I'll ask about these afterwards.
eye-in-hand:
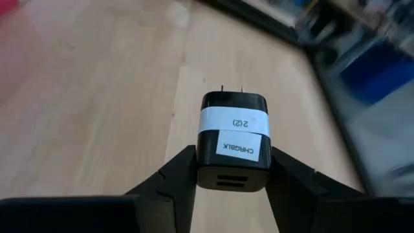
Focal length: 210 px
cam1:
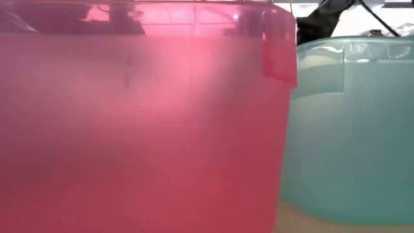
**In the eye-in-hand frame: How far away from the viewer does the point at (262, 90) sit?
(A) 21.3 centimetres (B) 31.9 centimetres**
B

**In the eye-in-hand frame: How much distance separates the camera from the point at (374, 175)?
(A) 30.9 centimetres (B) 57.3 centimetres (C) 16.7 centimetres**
A

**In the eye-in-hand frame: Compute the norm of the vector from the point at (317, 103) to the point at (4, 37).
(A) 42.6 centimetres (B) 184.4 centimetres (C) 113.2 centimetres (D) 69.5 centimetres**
A

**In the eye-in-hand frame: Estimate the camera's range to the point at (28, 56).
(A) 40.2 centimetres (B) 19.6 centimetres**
B

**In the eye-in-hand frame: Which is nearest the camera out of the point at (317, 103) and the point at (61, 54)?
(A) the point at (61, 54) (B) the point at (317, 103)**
A

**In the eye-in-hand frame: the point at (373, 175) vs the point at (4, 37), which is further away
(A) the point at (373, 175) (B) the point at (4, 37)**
A

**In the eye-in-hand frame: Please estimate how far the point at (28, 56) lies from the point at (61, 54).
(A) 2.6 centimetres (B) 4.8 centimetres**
A

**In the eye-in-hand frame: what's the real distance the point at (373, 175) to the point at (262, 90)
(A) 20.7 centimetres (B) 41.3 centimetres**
A

